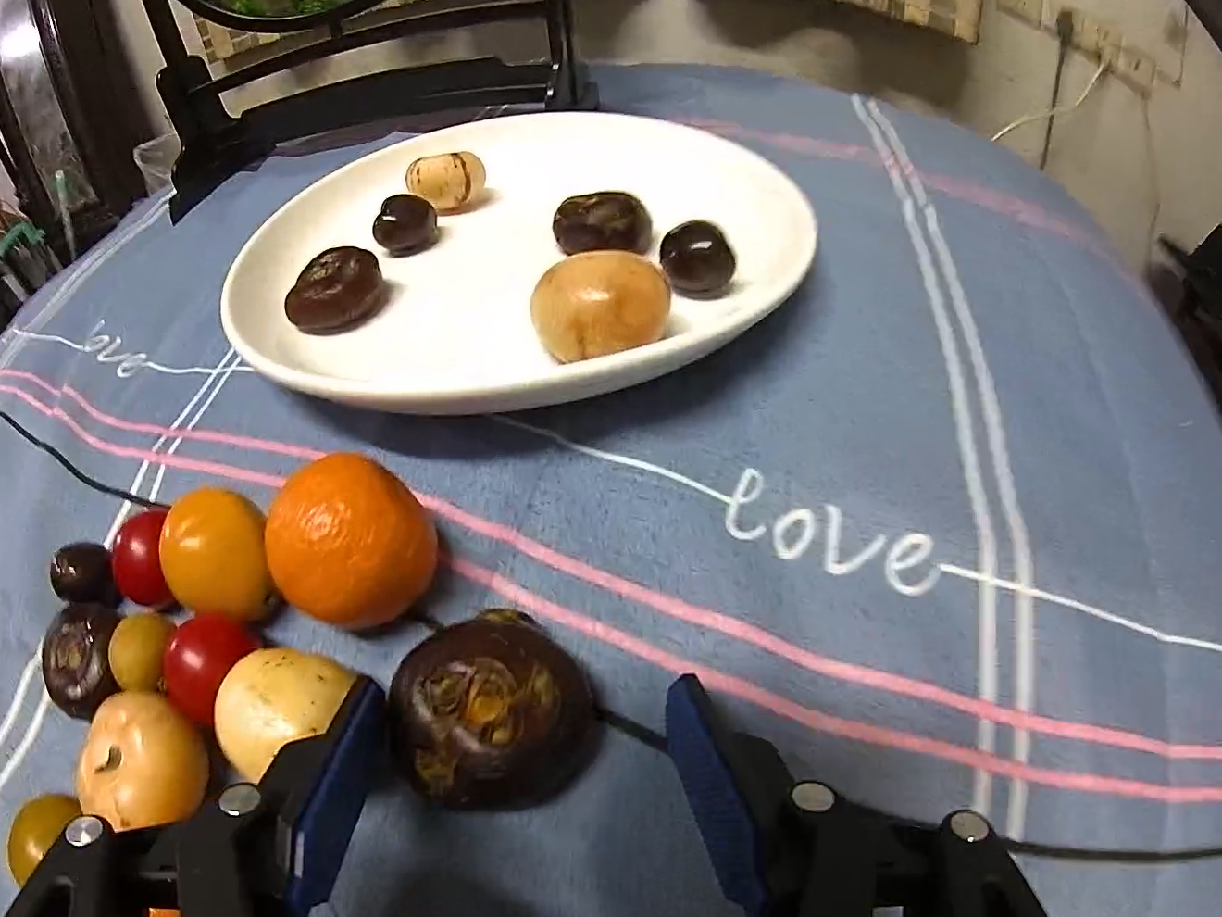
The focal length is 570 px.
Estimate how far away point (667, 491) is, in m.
0.159
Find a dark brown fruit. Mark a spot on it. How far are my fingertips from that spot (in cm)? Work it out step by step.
Where the fingertips would meet: pixel (533, 698), depth ≈ 12.9 cm
Dark brown fruit: pixel (491, 704), depth ≈ 11.4 cm
Forward = object depth - fingertip depth = 11.4 - 12.9 = -1.5 cm
Right of the fingertips ≈ -0.9 cm
Down from the fingertips ≈ -0.3 cm
Total distance = sqrt(forward^2 + right^2 + down^2) = sqrt((-1.5)^2 + (-0.9)^2 + (-0.3)^2) = 1.8 cm
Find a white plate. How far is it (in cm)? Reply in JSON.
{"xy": [455, 345], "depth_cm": 19.9}
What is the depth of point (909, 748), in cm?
10.8
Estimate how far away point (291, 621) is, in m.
0.156
